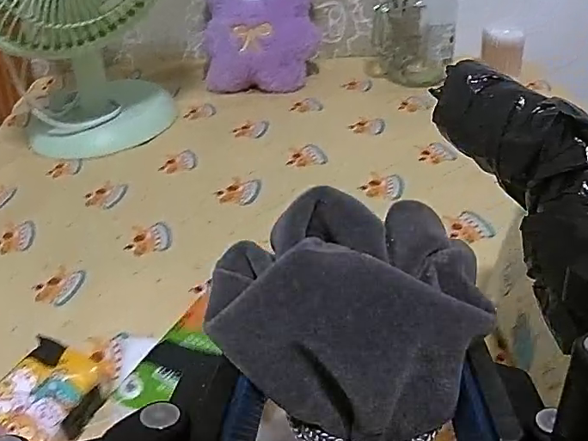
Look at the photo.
Prompt: What's the actual width across the dark grey bundled cloth at pixel (353,325)? Give it in inches. Answer in JSON.
Response: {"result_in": 1.9}

Prompt: Need the farther of the purple plush at pixel (262,34) and the dark grey bundled cloth at pixel (353,325) from the camera. Answer in JSON.
Response: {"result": "purple plush"}

